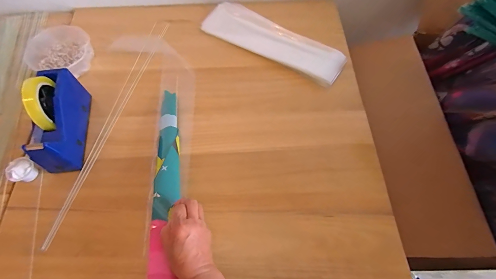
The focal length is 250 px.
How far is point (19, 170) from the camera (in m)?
0.495
